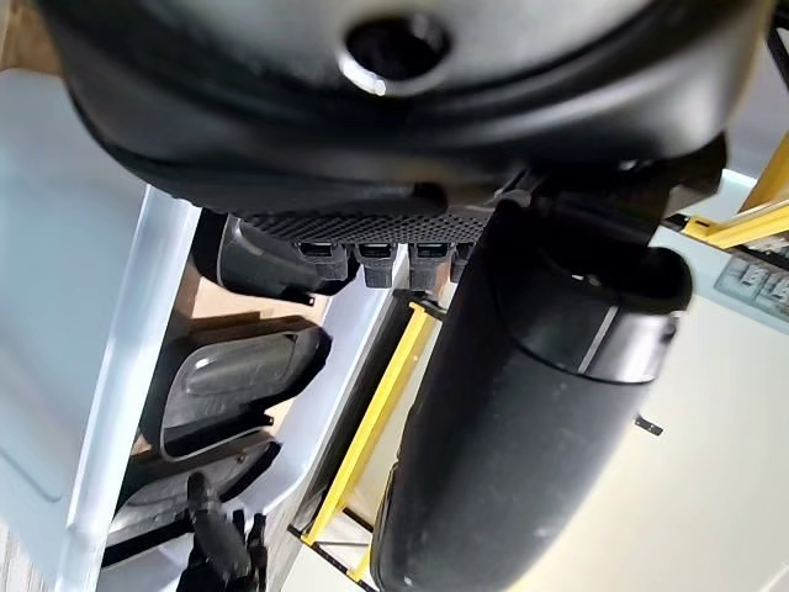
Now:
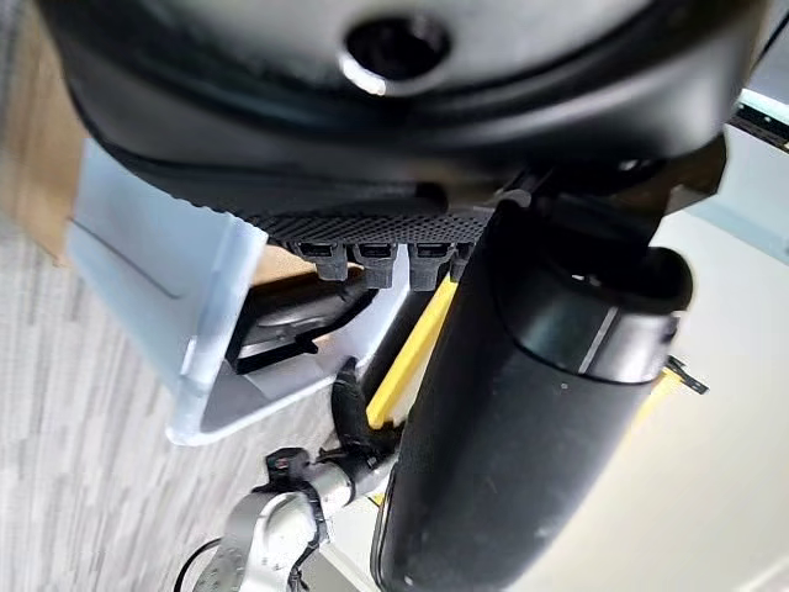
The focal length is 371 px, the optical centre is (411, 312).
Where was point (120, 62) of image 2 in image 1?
on the gripper
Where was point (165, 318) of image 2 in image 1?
[33, 526]
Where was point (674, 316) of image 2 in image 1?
on the gripper
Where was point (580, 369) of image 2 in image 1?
on the gripper
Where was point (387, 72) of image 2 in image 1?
on the gripper
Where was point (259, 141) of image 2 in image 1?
on the gripper
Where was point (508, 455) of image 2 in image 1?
on the gripper
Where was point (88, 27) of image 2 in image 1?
on the gripper
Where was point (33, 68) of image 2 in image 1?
out of view
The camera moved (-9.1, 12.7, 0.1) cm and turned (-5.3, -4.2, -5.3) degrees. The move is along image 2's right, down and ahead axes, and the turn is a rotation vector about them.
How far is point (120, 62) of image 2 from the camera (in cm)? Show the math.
In image 1: it moves with the camera, so can't triangulate
Estimated depth ≈ 4.2 cm
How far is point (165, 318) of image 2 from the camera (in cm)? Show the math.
In image 1: (33, 526)
Lens distortion: small
Corrected for the turn = (33, 526) rotated by (5.3, 4.2, 5.3) degrees = (84, 440)
Parallax in y = 440 - 318 = 122 px
Pixels from centre = 440 - 312 = 128 px
Depth = (focal length * move down - pixels from centre * move ahead) / parallax = (371 * 12.7 - 128 * 0.1) / 122 = (4711.7 - 12.8) / 122 = 4698.9 / 122 = 38.5 cm
